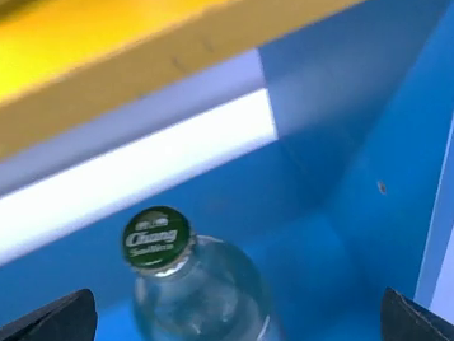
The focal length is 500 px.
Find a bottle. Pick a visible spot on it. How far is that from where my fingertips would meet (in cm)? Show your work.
Where the fingertips would meet: pixel (234, 305), depth ~ 14.9 cm
Bottle: pixel (201, 302), depth ~ 20.4 cm
Ahead = object depth - fingertip depth = 20.4 - 14.9 = 5.5 cm
Right of the fingertips ~ -1.6 cm
Down from the fingertips ~ 0.6 cm
Distance = sqrt(ahead**2 + right**2 + down**2) = sqrt(5.5**2 + (-1.6)**2 + 0.6**2) = 5.8 cm
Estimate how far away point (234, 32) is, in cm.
9.1
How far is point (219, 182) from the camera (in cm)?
40.7
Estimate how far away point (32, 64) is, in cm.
8.7
